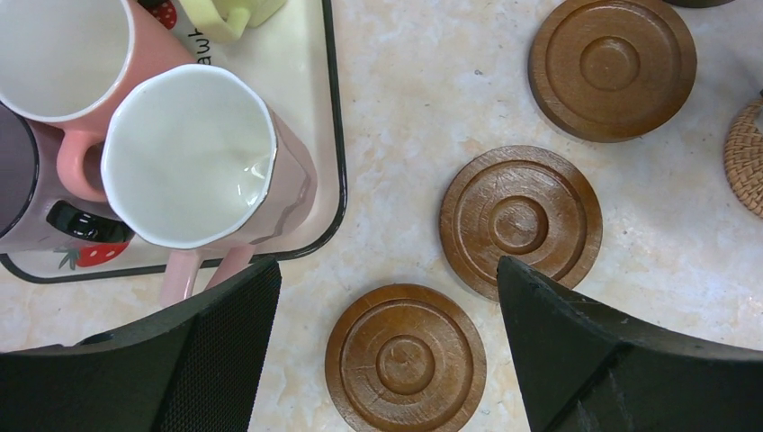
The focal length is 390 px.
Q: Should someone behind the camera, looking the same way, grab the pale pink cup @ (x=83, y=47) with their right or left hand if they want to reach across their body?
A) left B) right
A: B
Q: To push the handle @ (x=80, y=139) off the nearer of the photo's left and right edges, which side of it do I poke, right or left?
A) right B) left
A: A
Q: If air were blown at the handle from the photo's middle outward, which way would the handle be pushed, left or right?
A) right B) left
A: B
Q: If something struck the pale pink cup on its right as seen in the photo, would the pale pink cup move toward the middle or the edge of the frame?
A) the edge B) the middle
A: A
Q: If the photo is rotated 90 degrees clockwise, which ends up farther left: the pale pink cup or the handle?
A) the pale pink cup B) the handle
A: B
